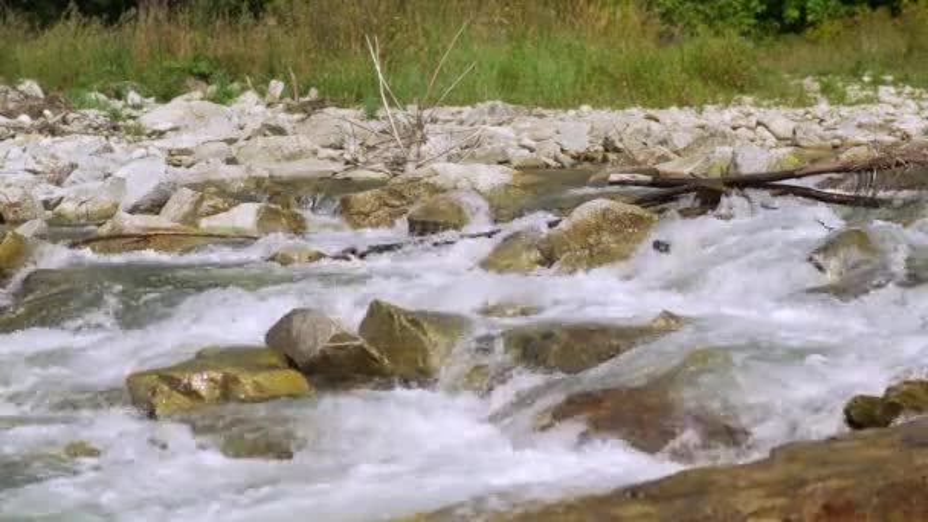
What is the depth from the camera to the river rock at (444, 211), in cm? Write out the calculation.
Edges: (406, 219), (472, 207)
Actual size across the view: about 34.9 cm
Apparent size = sqrt((472 - 406)^2 + (219 - 207)^2) = 67 px
Focal length: about 1280 px
Distance from the camera = focal length * actual size / apparent size = 1280 * 34.9 / 67 = 666.7 cm
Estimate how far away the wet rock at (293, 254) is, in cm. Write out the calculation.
Edges: (266, 260), (325, 253)
Actual size across the view: about 29.6 cm
Apparent size = sqrt((325 - 266)^2 + (260 - 253)^2) = 59 px
Distance from the camera = focal length * actual size / apparent size = 1280 * 29.6 / 59 = 642.2 cm
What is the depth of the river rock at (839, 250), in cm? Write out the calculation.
Edges: (813, 267), (873, 237)
Actual size across the view: about 27.4 cm
Apparent size = sqrt((873 - 813)^2 + (267 - 237)^2) = 67 px
Distance from the camera = focal length * actual size / apparent size = 1280 * 27.4 / 67 = 523.5 cm
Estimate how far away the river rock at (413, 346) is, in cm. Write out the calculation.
Edges: (361, 320), (460, 338)
Actual size across the view: about 35.9 cm
Apparent size = sqrt((460 - 361)^2 + (338 - 320)^2) = 101 px
Distance from the camera = focal length * actual size / apparent size = 1280 * 35.9 / 101 = 455.0 cm
